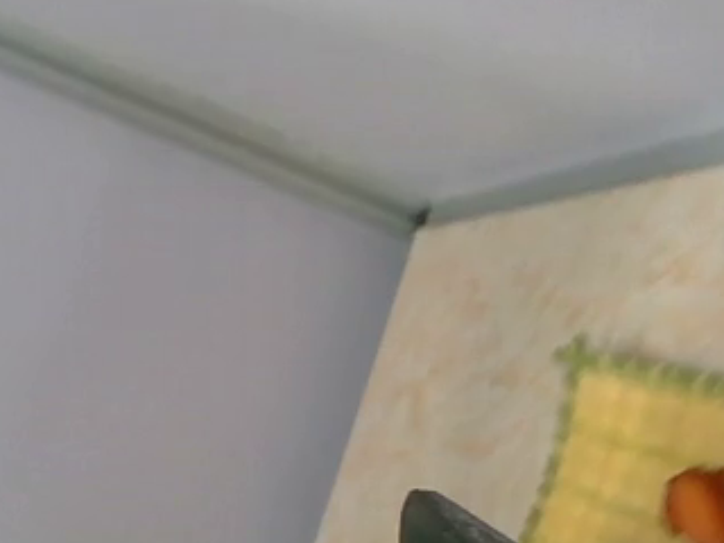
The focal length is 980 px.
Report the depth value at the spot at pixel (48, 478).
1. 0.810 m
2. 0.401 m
1
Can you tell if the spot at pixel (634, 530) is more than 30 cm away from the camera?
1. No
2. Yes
2
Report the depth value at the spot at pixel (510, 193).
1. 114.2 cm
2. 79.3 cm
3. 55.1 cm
2
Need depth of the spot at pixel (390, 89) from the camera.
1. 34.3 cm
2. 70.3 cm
2
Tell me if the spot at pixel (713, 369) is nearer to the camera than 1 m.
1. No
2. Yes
2
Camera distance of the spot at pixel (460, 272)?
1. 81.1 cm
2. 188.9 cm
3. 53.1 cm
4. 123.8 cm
1
